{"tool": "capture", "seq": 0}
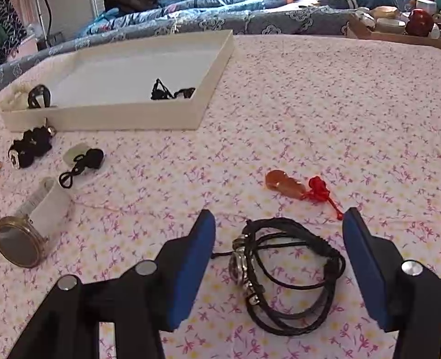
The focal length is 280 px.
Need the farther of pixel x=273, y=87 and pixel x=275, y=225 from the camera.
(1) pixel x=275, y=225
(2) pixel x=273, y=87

(2) pixel x=273, y=87

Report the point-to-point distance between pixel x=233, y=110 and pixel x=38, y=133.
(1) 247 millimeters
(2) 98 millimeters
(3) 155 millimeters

(1) 247 millimeters

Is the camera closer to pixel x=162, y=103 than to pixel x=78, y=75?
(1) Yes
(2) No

(1) Yes

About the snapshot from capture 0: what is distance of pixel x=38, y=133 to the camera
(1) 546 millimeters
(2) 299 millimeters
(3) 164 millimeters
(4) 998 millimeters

(2) 299 millimeters

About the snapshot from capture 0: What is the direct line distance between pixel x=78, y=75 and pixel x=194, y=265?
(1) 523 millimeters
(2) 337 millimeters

(1) 523 millimeters

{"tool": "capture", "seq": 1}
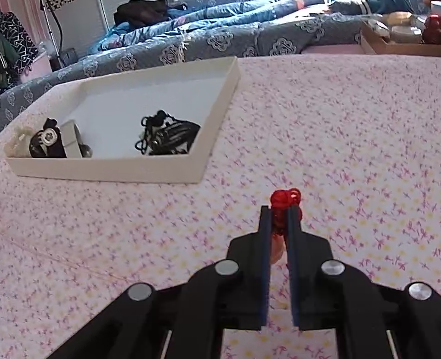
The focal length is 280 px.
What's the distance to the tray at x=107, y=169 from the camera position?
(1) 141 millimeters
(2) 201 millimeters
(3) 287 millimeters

(3) 287 millimeters

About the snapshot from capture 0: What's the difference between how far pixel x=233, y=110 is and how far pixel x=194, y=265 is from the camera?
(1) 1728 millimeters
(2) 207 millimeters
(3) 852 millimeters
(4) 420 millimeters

(2) 207 millimeters

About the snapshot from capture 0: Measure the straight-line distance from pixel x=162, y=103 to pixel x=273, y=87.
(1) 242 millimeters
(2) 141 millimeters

(2) 141 millimeters

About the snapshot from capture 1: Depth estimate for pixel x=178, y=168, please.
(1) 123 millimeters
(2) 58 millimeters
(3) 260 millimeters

(3) 260 millimeters

